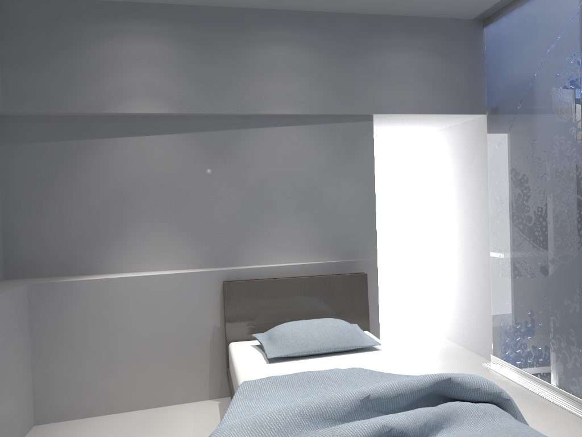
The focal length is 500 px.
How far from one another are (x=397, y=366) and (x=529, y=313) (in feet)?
4.48

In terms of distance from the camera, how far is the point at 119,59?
341 cm

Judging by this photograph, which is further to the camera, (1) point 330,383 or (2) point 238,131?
(2) point 238,131

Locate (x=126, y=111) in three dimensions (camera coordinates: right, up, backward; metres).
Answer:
(-1.12, 0.73, -3.43)

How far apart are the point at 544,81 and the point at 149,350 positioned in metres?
3.18

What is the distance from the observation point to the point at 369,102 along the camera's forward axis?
3808 mm

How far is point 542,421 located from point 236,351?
1884mm

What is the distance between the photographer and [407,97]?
387cm

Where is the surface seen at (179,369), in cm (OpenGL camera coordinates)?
(-76, -103, -344)

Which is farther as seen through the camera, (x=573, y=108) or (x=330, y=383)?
(x=573, y=108)

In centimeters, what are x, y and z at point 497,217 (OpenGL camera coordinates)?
(160, 1, -392)

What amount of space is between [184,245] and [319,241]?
1.00 metres

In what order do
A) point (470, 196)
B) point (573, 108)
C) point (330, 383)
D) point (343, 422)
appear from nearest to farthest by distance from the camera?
point (343, 422)
point (330, 383)
point (573, 108)
point (470, 196)

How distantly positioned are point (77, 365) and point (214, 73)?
2164 millimetres

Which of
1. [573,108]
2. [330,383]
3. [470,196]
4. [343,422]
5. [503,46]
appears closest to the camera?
[343,422]

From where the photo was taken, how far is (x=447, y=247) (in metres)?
4.77

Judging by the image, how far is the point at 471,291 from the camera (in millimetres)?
4369

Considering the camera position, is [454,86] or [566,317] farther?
[454,86]

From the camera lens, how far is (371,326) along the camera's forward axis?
12.7 feet

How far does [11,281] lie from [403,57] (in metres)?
3.20

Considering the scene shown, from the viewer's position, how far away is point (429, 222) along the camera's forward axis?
5.09 meters

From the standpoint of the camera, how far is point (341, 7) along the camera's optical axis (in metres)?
3.65

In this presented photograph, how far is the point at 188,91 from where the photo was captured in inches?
138
